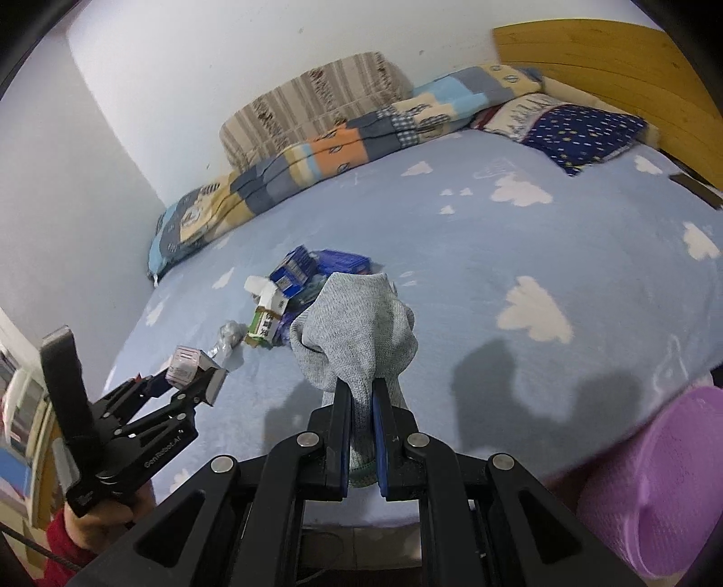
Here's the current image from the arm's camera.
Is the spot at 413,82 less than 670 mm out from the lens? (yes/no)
No
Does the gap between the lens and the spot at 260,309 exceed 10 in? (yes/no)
Yes
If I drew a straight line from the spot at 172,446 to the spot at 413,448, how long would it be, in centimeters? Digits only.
14.9
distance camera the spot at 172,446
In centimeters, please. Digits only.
12.9
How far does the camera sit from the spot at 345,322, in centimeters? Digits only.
12.1
